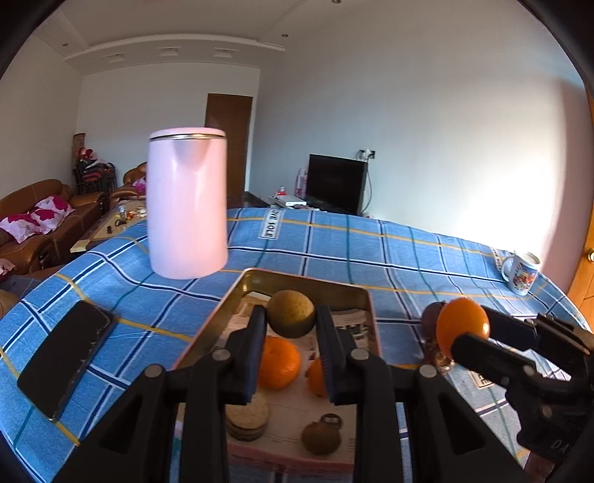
Does a tool sliding straight from the kiwi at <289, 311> to the orange at <460, 315> move toward the image's left edge?
(A) no (B) yes
(A)
To keep the orange at <460, 315> from colliding with the kiwi, which sideways direction in the image should it not be moved, right or left?
(A) right (B) left
(B)
Turn the image a quarter turn counterclockwise. Which of the orange at <460, 315> or the tall pink kettle would then be further right?
(A) the orange (B) the tall pink kettle
(A)
If a second camera were placed far out along the first camera's view direction, facing back at it, which object would it see as closer, the tall pink kettle or the orange at <460, 315>?
(A) the orange (B) the tall pink kettle
(B)
If the photo were rotated 360 degrees, which side would the tall pink kettle end up on, right or left?
(A) right (B) left
(B)
After turning the picture upside down, would the tall pink kettle end up nearer the bottom edge than the orange at <460, 315>?
(A) yes (B) no
(A)
